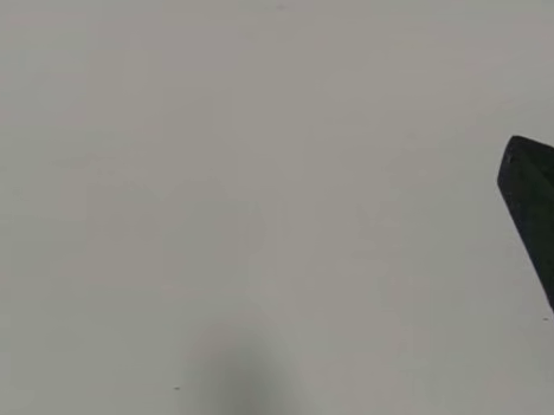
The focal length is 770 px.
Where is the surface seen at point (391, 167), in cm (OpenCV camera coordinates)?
(3.6, -1.3, 25.4)

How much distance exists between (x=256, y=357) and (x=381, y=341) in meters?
0.03

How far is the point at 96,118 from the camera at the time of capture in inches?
10.52

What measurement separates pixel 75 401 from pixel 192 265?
53 millimetres

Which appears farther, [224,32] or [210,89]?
[224,32]

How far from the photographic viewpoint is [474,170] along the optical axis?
0.26 metres

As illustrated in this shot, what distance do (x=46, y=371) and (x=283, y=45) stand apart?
6.28 inches

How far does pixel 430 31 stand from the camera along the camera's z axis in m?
0.31

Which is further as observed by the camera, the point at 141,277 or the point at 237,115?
the point at 237,115

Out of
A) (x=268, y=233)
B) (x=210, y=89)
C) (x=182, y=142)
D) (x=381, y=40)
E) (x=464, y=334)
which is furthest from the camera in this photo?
(x=381, y=40)

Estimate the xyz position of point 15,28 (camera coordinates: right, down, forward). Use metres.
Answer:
(-0.109, -0.075, 0.304)

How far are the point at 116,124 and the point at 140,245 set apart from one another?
57 mm

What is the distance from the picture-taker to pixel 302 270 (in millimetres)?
226

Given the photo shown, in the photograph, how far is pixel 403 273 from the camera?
0.23 meters

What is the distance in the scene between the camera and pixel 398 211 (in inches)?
9.52

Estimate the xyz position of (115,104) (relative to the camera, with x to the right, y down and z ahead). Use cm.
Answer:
(-5.9, -3.8, 27.2)

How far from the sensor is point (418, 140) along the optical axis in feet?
0.86

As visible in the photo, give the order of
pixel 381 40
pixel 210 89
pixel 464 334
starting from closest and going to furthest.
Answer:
pixel 464 334 < pixel 210 89 < pixel 381 40

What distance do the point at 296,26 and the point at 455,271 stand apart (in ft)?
0.42

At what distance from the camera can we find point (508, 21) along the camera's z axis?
311 millimetres

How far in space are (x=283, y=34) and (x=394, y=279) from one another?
12.3 cm

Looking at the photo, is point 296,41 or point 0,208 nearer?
point 0,208

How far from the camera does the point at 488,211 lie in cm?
24.3
